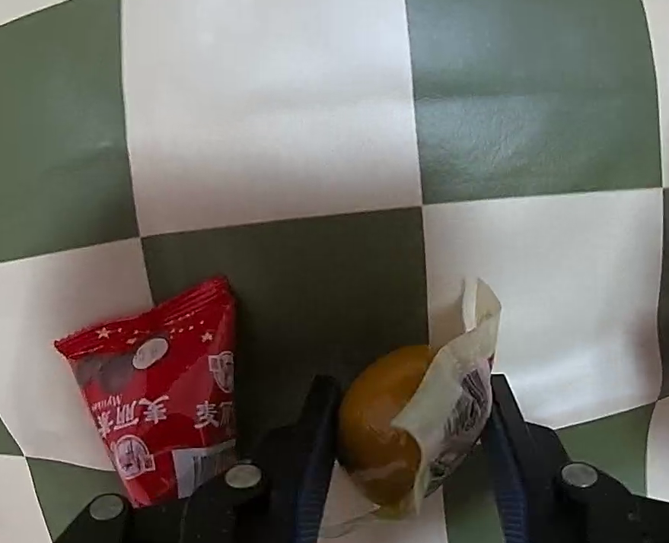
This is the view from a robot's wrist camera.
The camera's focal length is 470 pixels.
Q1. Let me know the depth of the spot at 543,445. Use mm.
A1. Roughly 85 mm.

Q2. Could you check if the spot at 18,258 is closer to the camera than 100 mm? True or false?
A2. False.

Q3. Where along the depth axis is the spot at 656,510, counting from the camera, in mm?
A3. Roughly 60 mm.

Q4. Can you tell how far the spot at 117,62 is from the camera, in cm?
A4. Roughly 12.5 cm from the viewpoint.

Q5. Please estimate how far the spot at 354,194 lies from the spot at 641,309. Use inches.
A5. That's roughly 4.0 in.

